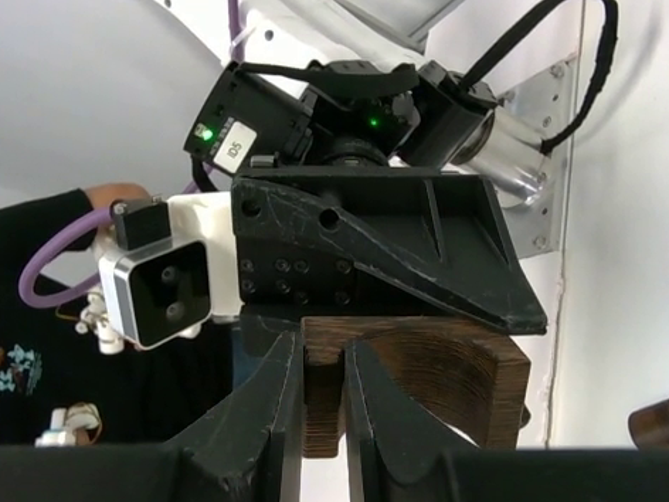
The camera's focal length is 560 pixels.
distance from camera to point [90, 152]? Measure in centimetres. Reply in plain English. It's roughly 149.0 centimeters from the lens.
How much distance separates the camera from point [583, 156]? Measure in centimetres. Reply in plain English. Approximately 49.6 centimeters.
dist point [353, 372] to point [109, 10]? Measure in centimetres. Reply in plain English. Somewhere around 108.9 centimeters.
Where along the depth axis is point [336, 179], counting from the camera? Measure in centimetres. Reply in plain English. About 21.6 centimeters from the camera.
closer one? point [109, 10] / point [353, 372]
Reply in plain English. Point [353, 372] is nearer.
